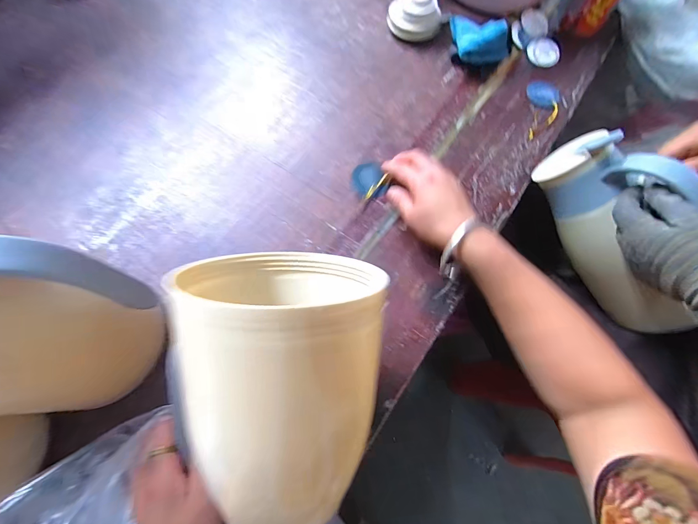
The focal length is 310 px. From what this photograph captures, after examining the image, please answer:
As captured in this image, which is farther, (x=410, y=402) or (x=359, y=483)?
(x=410, y=402)

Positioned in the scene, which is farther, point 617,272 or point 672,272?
point 617,272

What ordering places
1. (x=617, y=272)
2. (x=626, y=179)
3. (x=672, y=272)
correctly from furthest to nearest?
1. (x=617, y=272)
2. (x=626, y=179)
3. (x=672, y=272)

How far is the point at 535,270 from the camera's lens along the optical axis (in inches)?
12.60

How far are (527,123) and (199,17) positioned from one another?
57.9 cm

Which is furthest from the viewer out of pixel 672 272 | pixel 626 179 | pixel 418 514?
pixel 418 514

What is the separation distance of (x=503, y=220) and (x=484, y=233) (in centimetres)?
10.7

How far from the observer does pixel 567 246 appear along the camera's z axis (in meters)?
0.440

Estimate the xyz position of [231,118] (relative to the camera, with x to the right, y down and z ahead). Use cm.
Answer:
(-17.7, -21.6, 47.2)

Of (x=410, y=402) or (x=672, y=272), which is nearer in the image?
(x=672, y=272)

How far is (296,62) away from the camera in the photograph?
51.1 cm

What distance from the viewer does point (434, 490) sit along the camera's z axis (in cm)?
90.2

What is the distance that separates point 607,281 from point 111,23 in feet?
2.916

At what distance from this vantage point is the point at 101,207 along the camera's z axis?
16.47 inches

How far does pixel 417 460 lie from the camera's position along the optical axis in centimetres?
93.7

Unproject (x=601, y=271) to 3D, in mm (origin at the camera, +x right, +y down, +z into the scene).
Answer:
(337, 12, 418)

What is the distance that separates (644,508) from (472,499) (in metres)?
0.855

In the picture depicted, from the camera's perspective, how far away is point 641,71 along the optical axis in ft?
1.716

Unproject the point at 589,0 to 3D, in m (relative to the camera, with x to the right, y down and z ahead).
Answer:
(0.391, -0.425, 0.509)

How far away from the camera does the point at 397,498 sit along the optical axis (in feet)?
2.909

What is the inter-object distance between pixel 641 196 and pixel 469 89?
0.286 meters

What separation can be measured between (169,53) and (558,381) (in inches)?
28.36

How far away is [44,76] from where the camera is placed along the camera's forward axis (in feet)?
1.705
